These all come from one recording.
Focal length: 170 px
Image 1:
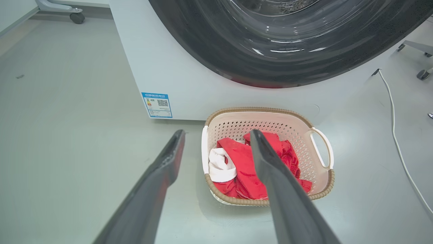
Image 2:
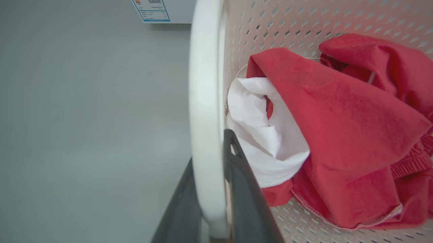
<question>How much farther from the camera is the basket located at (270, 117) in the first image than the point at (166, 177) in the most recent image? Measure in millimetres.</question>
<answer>107 millimeters</answer>
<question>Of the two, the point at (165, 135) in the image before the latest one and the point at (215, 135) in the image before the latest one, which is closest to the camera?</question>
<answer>The point at (215, 135) in the image before the latest one</answer>
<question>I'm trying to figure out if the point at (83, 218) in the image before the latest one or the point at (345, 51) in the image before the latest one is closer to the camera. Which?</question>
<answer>The point at (345, 51) in the image before the latest one</answer>
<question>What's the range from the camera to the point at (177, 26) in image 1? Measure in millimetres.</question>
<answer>286 millimeters</answer>
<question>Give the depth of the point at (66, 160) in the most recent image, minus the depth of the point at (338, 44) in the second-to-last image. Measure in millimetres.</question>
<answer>58 millimeters</answer>
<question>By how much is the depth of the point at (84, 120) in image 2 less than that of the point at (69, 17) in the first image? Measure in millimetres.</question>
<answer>449 millimeters</answer>
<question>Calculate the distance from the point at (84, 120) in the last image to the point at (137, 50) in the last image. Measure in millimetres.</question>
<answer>224 millimeters</answer>
